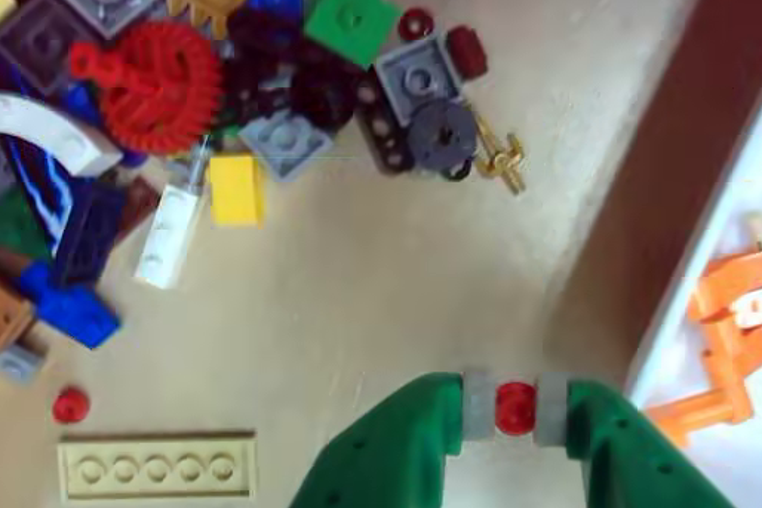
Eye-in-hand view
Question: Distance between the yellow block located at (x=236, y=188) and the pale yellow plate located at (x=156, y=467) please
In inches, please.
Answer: 3 in

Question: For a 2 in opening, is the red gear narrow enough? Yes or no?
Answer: yes

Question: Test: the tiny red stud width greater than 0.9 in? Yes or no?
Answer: no

